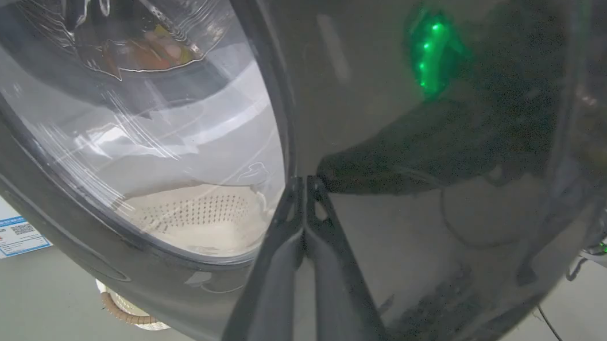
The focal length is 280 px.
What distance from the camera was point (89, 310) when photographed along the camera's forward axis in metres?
0.491

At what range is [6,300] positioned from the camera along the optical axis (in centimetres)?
45.7

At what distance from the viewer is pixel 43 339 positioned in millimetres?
444

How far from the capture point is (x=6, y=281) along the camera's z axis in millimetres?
474

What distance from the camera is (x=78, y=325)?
1.552ft

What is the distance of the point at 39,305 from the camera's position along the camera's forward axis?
0.471 meters

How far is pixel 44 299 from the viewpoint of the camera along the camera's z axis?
47.9cm

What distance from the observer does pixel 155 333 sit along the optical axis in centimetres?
50.2

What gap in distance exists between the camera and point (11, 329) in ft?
1.433
